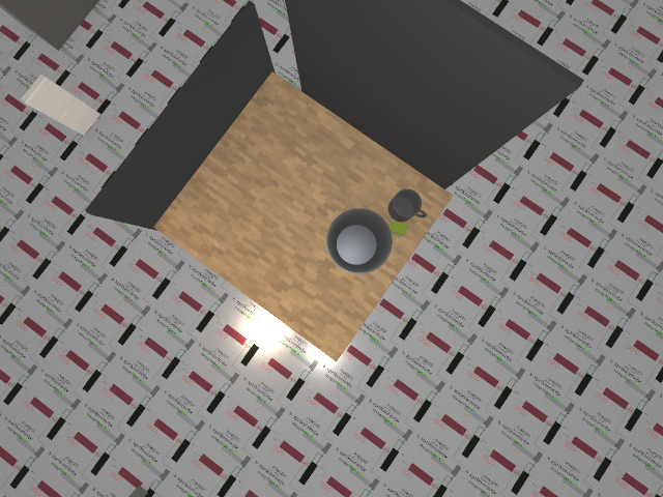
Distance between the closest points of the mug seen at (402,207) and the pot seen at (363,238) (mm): 59 mm
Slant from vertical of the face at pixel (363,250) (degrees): 90°
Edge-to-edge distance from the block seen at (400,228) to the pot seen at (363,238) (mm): 29 mm
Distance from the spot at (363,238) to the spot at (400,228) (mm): 138 mm
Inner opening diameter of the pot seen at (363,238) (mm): 206 mm
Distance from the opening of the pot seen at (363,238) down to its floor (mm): 133 mm
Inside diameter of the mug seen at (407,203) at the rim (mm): 88 mm
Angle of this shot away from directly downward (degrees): 4°
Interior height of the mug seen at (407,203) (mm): 92 mm
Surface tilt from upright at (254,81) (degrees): 0°
